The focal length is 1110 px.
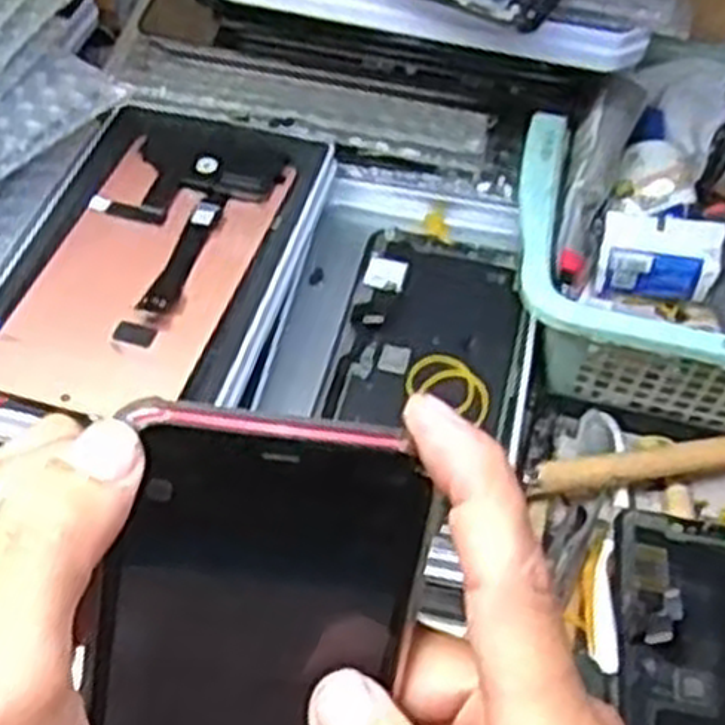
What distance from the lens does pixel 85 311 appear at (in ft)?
1.310

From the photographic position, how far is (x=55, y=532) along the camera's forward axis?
210 mm

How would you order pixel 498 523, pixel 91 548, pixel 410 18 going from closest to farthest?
pixel 91 548
pixel 498 523
pixel 410 18

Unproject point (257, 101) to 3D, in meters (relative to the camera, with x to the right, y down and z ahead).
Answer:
(-0.045, -0.111, 0.488)

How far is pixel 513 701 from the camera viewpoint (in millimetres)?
236

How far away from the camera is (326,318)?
17.85 inches

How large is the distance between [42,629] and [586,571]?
0.800 feet

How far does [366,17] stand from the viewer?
1.456 feet

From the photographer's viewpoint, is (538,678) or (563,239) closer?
(538,678)

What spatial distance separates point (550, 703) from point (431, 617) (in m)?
0.043

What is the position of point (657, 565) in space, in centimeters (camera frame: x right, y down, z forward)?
(10.6, 7.3, 40.1)

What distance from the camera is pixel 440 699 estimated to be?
0.267 m

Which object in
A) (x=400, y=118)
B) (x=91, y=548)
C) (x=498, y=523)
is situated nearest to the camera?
(x=91, y=548)

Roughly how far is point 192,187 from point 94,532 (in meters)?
0.260

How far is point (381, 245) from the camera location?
48.1 centimetres

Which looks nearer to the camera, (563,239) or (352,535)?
(352,535)

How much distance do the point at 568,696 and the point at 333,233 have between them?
286 millimetres

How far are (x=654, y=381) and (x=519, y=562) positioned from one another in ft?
0.737

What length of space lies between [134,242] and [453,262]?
0.135 m

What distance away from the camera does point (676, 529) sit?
41.1 centimetres

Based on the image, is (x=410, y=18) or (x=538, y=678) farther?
(x=410, y=18)

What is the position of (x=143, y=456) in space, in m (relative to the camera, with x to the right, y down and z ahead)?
(-0.047, 0.020, 0.236)

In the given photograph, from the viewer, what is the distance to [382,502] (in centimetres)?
25.4
